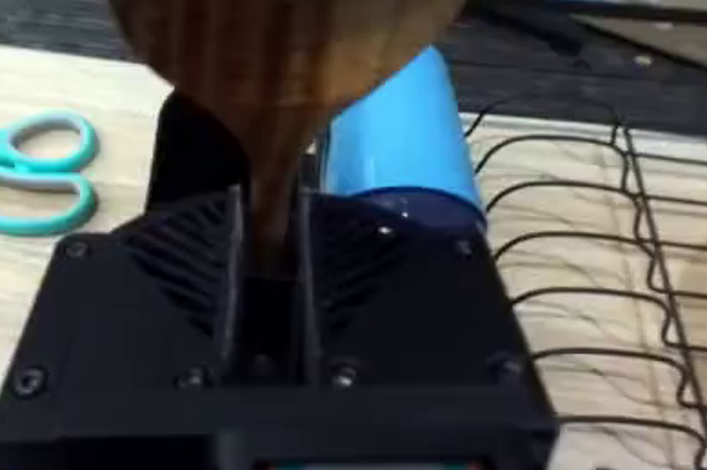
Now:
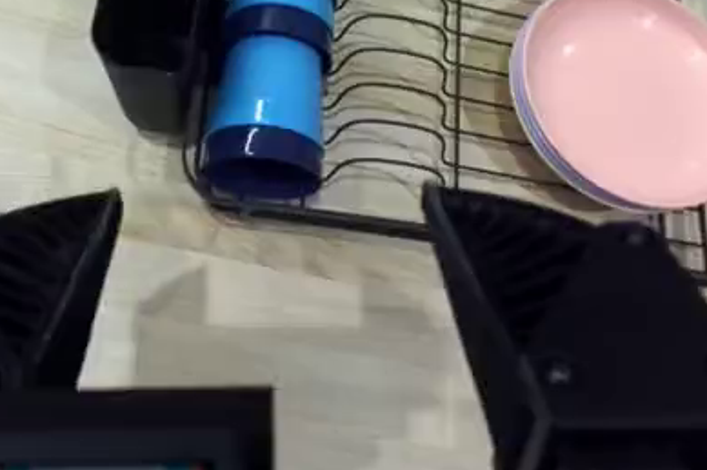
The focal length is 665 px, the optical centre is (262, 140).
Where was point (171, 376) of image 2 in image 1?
out of view
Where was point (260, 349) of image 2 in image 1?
out of view
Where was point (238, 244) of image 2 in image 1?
out of view
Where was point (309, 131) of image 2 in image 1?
out of view
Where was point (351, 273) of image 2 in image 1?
out of view
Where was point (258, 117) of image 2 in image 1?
out of view
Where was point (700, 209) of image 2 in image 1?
out of view
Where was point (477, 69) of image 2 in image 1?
[704, 343]
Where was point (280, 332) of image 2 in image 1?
out of view
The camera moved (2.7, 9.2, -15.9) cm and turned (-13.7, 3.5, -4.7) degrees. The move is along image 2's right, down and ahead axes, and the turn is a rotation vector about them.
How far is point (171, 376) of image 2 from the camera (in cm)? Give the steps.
Match in image 1: out of view, so can't triangulate
Estimated depth ≈ 41.5 cm
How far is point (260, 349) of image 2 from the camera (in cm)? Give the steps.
Match in image 1: out of view, so can't triangulate
Estimated depth ≈ 42.8 cm
